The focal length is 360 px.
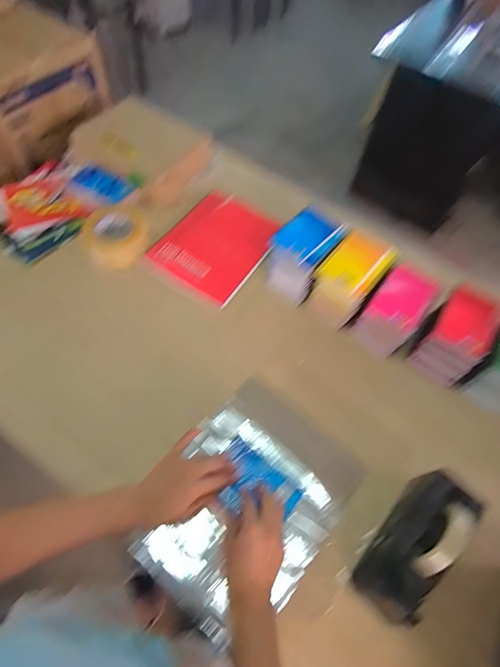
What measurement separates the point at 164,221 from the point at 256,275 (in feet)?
0.927

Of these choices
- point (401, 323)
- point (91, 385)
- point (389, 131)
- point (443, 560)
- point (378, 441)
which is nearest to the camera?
point (443, 560)

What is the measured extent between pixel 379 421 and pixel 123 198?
0.780 m

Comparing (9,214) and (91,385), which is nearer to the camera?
(91,385)

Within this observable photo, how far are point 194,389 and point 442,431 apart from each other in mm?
527

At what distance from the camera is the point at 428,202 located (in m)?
2.285

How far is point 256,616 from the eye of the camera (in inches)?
15.79

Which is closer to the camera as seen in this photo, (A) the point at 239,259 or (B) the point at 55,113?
(A) the point at 239,259

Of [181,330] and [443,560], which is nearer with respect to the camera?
[443,560]

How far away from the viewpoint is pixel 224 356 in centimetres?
78.4

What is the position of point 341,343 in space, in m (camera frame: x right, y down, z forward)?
(0.204, 0.021, 0.805)

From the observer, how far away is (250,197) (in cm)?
101.1

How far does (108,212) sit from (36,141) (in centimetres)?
39.0

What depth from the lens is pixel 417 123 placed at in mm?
2073

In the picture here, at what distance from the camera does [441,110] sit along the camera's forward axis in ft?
6.551

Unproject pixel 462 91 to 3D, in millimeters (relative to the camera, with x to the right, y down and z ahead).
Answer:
(1134, -1290, 1920)

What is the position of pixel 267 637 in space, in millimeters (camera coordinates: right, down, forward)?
(19, 327, 389)

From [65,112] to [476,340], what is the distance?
1163 millimetres

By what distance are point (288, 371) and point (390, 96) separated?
200.4 centimetres

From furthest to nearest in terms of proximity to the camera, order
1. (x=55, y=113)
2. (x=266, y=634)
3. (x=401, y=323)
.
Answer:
1. (x=55, y=113)
2. (x=401, y=323)
3. (x=266, y=634)

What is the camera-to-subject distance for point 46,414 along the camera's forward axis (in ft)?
2.252

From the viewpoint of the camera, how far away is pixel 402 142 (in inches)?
84.86

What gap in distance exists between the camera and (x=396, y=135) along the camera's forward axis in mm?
2142
